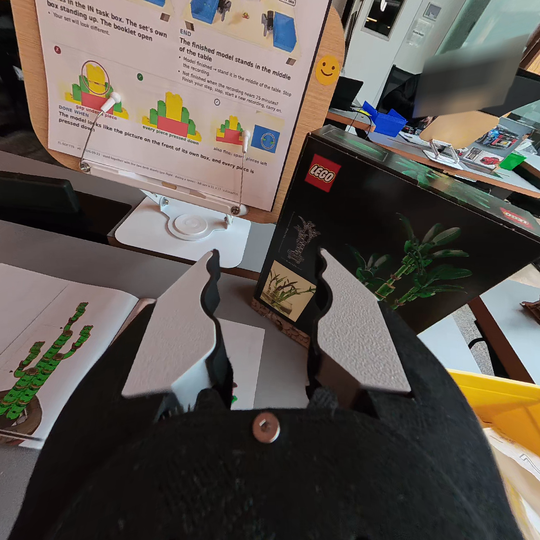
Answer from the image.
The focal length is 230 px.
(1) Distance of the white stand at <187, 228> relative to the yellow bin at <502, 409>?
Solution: roughly 57.5 cm
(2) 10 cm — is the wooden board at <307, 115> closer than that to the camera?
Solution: nope
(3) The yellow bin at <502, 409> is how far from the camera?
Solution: roughly 32.2 cm
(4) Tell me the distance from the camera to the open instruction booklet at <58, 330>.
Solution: roughly 27.9 cm
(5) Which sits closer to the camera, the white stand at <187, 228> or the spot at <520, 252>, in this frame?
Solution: the spot at <520, 252>
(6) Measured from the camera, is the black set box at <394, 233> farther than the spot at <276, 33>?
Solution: nope
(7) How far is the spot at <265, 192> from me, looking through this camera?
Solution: roughly 29.8 cm
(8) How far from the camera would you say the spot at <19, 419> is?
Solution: roughly 22.0 cm
